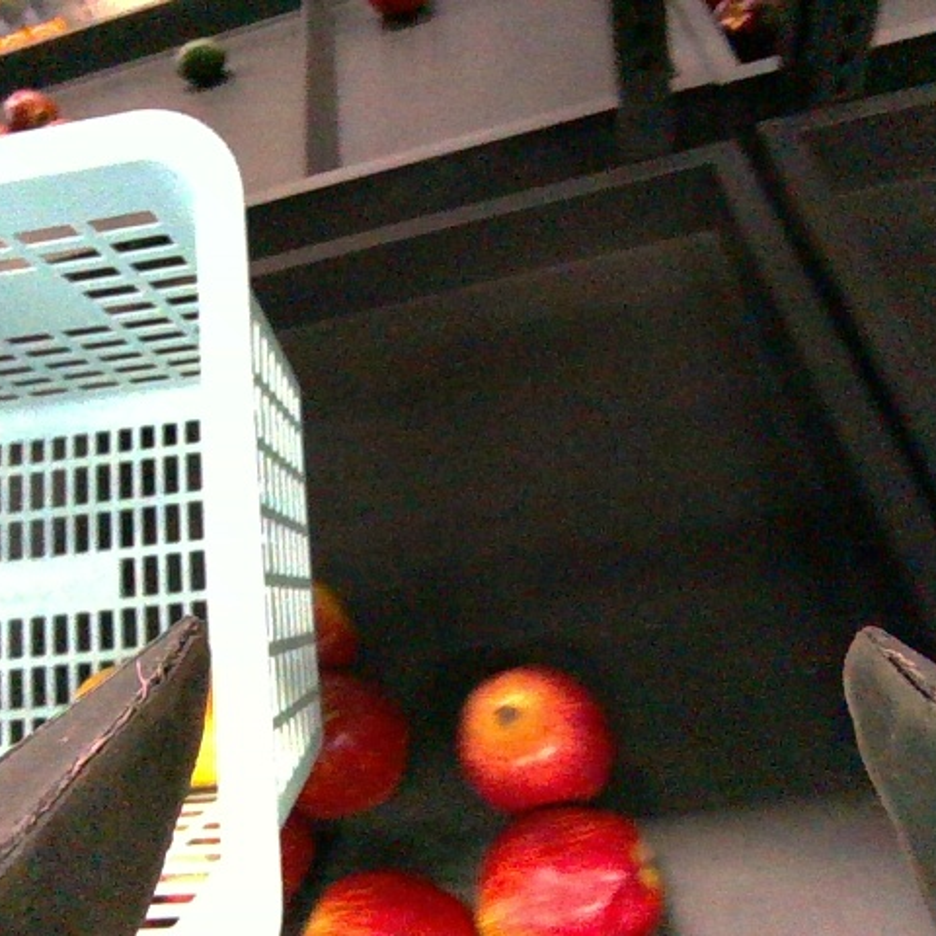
lateral correction for the red fruit at (x=533, y=732):
Right
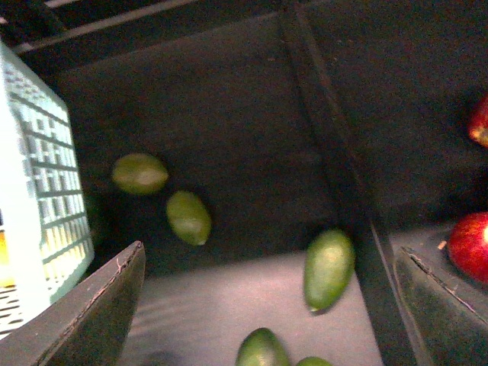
lateral correction for the red fruit at (x=468, y=240):
Right
